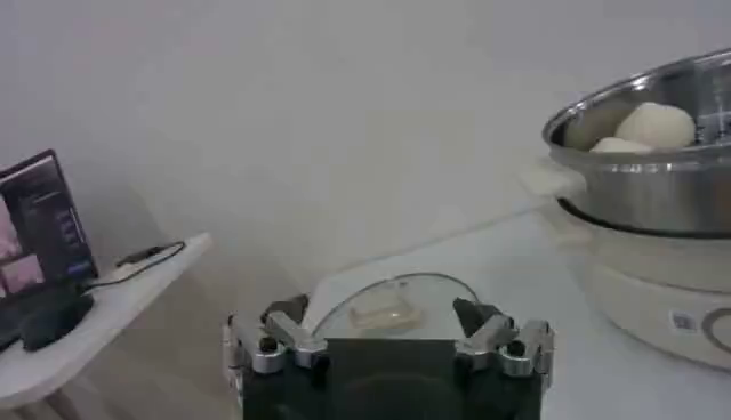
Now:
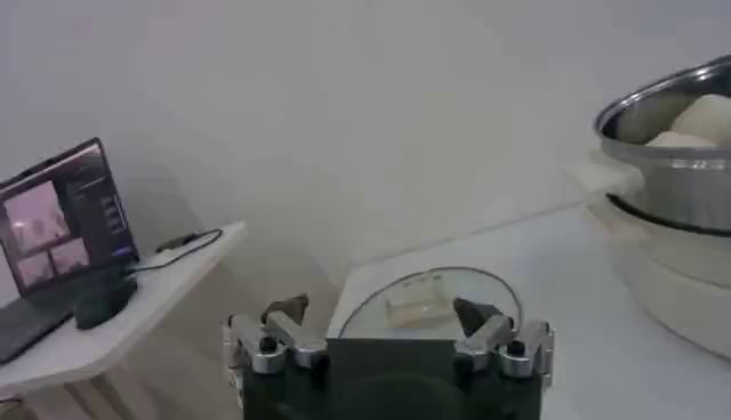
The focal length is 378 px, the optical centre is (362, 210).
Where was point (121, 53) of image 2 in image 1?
[78, 61]
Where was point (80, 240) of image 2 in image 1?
[33, 256]
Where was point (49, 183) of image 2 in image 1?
[2, 197]
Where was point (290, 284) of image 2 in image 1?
[258, 294]
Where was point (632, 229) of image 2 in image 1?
[579, 232]
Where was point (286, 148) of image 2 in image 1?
[251, 158]
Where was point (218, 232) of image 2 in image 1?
[181, 244]
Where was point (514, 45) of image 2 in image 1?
[472, 56]
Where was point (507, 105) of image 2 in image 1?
[468, 114]
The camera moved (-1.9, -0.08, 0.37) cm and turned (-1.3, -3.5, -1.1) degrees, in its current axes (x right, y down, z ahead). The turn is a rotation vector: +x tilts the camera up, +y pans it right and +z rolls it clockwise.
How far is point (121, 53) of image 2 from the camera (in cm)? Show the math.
Same point in image 1: (78, 61)
Lens distortion: small
Without the rotation = (78, 61) rotated by (1.3, 3.5, 1.1) degrees = (113, 52)
Disparity in x = 113 - 121 = -8 px, too small to triangulate
Depth ≈ 75.2 cm
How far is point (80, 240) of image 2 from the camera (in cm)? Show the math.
Same point in image 1: (33, 256)
Lens distortion: small
Without the rotation = (33, 256) rotated by (1.3, 3.5, 1.1) degrees = (72, 240)
Disparity in x = 72 - 80 = -8 px, too small to triangulate
Depth ≈ 75.5 cm
